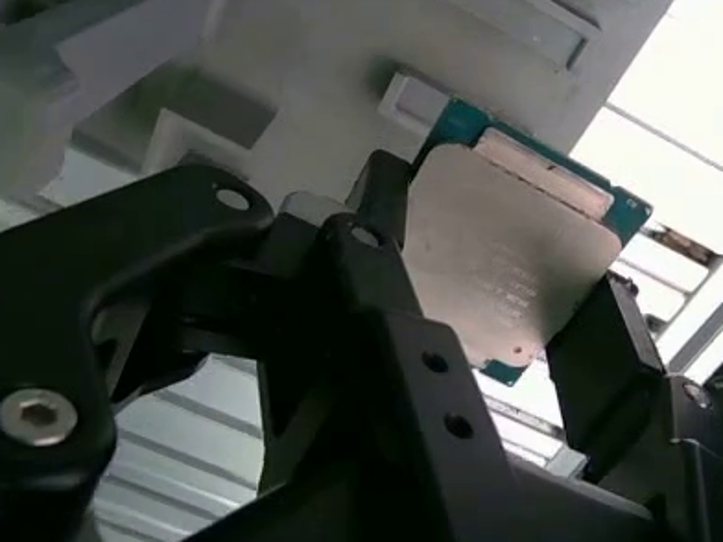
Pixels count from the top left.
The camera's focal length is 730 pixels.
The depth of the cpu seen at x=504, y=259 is fourteen centimetres.
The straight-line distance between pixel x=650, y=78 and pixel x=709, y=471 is twenty-one centimetres.
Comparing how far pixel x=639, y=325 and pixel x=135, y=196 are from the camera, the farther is pixel x=639, y=325.
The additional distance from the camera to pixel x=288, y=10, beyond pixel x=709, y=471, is eighteen centimetres.
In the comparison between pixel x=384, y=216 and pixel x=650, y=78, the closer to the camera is pixel x=384, y=216.
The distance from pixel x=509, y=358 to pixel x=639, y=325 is three centimetres.
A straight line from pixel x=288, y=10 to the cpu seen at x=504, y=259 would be seventeen centimetres long.
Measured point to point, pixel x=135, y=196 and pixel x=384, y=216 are four centimetres apart.
